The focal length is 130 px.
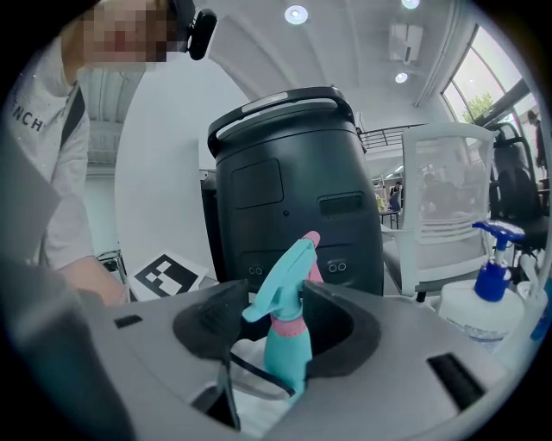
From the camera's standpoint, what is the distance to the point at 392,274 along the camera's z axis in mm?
433

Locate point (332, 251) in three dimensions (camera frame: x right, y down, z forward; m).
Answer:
(0.145, 0.081, 0.313)

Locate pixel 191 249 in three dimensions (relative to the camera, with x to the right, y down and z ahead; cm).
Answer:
(-23.8, 8.5, 33.0)

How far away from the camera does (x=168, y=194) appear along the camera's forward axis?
284mm

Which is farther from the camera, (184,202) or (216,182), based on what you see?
(216,182)

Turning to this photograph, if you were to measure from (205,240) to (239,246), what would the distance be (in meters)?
0.11

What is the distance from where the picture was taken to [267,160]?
13.46 inches

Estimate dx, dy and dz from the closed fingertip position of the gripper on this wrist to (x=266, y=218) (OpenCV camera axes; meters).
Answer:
(-0.019, -0.057, 0.247)

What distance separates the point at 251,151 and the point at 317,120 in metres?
0.21

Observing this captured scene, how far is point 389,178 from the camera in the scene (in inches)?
158.93

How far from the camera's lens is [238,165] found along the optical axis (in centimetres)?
37.2

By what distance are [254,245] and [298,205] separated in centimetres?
17.3

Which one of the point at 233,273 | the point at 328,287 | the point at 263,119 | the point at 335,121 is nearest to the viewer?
the point at 328,287

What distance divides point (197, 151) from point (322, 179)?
398 mm

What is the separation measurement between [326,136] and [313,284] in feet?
1.19

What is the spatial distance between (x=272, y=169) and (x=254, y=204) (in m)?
0.11

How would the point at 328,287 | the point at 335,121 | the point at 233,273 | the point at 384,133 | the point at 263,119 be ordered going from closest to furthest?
the point at 328,287 → the point at 335,121 → the point at 263,119 → the point at 233,273 → the point at 384,133

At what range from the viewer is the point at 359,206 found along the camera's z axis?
11.81 inches

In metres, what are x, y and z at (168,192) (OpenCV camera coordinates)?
(-0.283, -0.072, 0.285)

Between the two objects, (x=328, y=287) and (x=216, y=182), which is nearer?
(x=328, y=287)

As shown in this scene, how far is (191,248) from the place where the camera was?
32.8cm

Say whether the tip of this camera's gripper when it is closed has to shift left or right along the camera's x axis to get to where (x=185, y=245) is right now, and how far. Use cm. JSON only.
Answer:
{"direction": "left", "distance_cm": 24.1}

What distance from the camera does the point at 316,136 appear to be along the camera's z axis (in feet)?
1.00

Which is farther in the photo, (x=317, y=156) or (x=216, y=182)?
(x=216, y=182)

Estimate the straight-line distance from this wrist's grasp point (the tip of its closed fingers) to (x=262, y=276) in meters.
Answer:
0.29

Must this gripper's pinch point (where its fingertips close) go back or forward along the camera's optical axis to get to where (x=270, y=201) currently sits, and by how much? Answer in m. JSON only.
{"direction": "forward", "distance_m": 0.239}

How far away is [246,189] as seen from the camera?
1.203 ft
